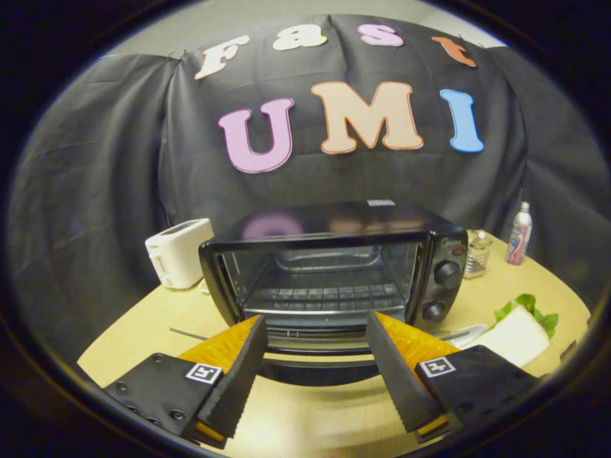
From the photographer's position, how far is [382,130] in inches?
23.70

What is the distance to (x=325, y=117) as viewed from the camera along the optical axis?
0.618 meters

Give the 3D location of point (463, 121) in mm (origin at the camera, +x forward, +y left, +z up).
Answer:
(518, -596, 493)

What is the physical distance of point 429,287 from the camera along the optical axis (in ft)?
0.694

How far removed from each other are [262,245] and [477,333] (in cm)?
33.7

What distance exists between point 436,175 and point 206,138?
0.914m

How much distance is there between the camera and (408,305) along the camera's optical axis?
0.781 ft

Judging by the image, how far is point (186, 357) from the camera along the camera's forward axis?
75 millimetres

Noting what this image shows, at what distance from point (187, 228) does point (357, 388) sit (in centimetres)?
56.4

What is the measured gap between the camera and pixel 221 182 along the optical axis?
777 millimetres

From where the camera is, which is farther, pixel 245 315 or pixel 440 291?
pixel 245 315

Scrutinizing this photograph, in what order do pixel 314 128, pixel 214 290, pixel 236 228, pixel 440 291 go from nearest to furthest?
pixel 440 291, pixel 214 290, pixel 236 228, pixel 314 128

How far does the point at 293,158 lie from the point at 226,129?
31.8 cm

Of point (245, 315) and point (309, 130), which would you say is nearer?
point (245, 315)

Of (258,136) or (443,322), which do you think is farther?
(258,136)

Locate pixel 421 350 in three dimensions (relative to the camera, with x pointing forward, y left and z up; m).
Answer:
(0.079, -0.060, -0.073)

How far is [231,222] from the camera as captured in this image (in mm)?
830

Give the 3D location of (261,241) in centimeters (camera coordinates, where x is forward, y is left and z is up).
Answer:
(22.5, 4.9, -1.5)

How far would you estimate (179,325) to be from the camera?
332 mm

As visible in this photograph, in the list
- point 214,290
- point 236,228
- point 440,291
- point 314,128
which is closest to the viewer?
point 440,291

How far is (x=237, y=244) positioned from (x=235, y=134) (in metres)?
0.675

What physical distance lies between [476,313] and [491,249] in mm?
359

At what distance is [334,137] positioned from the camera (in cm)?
63.8
